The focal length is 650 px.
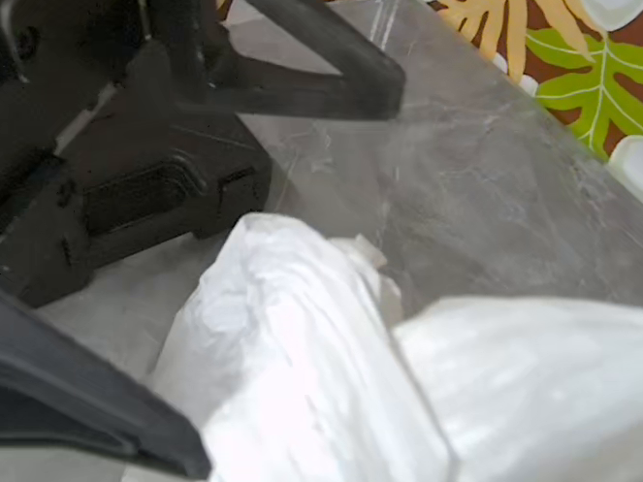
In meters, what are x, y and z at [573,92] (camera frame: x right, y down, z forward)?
(0.271, -0.157, 0.758)

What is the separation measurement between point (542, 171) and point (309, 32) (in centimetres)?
57.6

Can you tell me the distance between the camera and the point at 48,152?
162 mm

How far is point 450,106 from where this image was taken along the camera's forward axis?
72.5 centimetres

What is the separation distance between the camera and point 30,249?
15.7cm

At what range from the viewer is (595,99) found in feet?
2.426

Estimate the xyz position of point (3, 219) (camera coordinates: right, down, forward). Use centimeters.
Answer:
(-7.8, -0.5, 15.0)

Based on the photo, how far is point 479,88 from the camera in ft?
2.474

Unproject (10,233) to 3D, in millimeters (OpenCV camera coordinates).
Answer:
(-76, -2, 150)

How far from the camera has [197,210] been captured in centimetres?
49.9

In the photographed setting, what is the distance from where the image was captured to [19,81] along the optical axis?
138mm

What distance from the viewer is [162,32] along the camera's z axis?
0.586 ft

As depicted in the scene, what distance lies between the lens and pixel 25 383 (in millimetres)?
106
